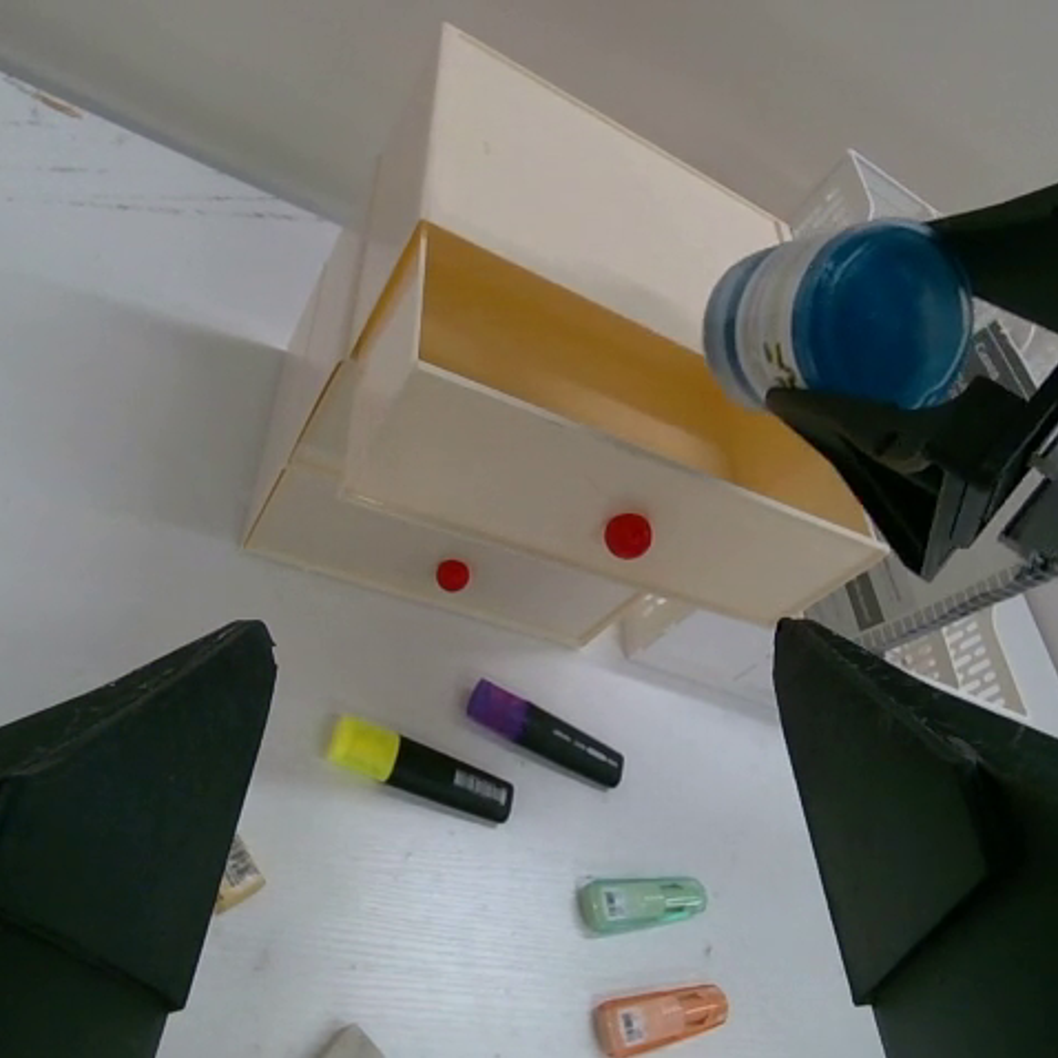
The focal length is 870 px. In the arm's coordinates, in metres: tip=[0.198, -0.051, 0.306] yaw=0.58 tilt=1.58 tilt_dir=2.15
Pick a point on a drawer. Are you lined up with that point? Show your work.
Drawer: pixel (523, 415)
Spot straight below the gripper: (156, 989)
Error right in the image ~ 0.036 m
Error up in the image ~ 0.139 m
Image right, in the arm's axes = (cos(yaw), sin(yaw)) = (cos(0.58), sin(0.58)) = (0.836, 0.548)
Image up, in the arm's axes = (-sin(yaw), cos(yaw)) = (-0.548, 0.836)
Move = error right * image right + error up * image up = 0.036 * (0.836, 0.548) + 0.139 * (-0.548, 0.836) = (-0.046, 0.136) m
Target = tip + move = (0.198, -0.051) + (-0.046, 0.136) = (0.152, 0.085) m
Distance to move = sqrt((-0.046)**2 + 0.136**2) = 0.144 m
Lined up (within 0.02 m)? 0.144 >= 0.02, so no
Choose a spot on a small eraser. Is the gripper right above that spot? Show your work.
Small eraser: pixel (242, 879)
Spot straight below the gripper: (156, 989)
Error right in the image ~ 0.022 m
Error up in the image ~ 0.045 m
Image right, in the arm's axes = (cos(yaw), sin(yaw)) = (cos(0.58), sin(0.58)) = (0.836, 0.548)
Image up, in the arm's axes = (-sin(yaw), cos(yaw)) = (-0.548, 0.836)
Move = error right * image right + error up * image up = 0.022 * (0.836, 0.548) + 0.045 * (-0.548, 0.836) = (-0.006, 0.050) m
Target = tip + move = (0.198, -0.051) + (-0.006, 0.050) = (0.192, -0.001) m
Distance to move = sqrt((-0.006)**2 + 0.050**2) = 0.050 m
Lined up (within 0.02 m)? 0.050 >= 0.02, so no
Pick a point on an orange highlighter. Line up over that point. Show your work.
Orange highlighter: pixel (656, 1019)
Spot straight below the gripper: (156, 989)
Error right in the image ~ 0.246 m
Error up in the image ~ 0.009 m (measured parallel to the ground, though from here the point appears below the landing spot)
Image right, in the arm's axes = (cos(yaw), sin(yaw)) = (cos(0.58), sin(0.58)) = (0.836, 0.548)
Image up, in the arm's axes = (-sin(yaw), cos(yaw)) = (-0.548, 0.836)
Move = error right * image right + error up * image up = 0.246 * (0.836, 0.548) + 0.009 * (-0.548, 0.836) = (0.201, 0.142) m
Target = tip + move = (0.198, -0.051) + (0.201, 0.142) = (0.399, 0.091) m
Distance to move = sqrt(0.201**2 + 0.142**2) = 0.246 m
Lined up before moving (within 0.02 m)? 0.246 >= 0.02, so no
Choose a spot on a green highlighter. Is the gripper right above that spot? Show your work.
Green highlighter: pixel (616, 906)
Spot straight below the gripper: (156, 989)
Error right in the image ~ 0.223 m
Error up in the image ~ 0.063 m
Image right, in the arm's axes = (cos(yaw), sin(yaw)) = (cos(0.58), sin(0.58)) = (0.836, 0.548)
Image up, in the arm's axes = (-sin(yaw), cos(yaw)) = (-0.548, 0.836)
Move = error right * image right + error up * image up = 0.223 * (0.836, 0.548) + 0.063 * (-0.548, 0.836) = (0.152, 0.175) m
Target = tip + move = (0.198, -0.051) + (0.152, 0.175) = (0.350, 0.124) m
Distance to move = sqrt(0.152**2 + 0.175**2) = 0.232 m
Lined up (within 0.02 m)? 0.232 >= 0.02, so no
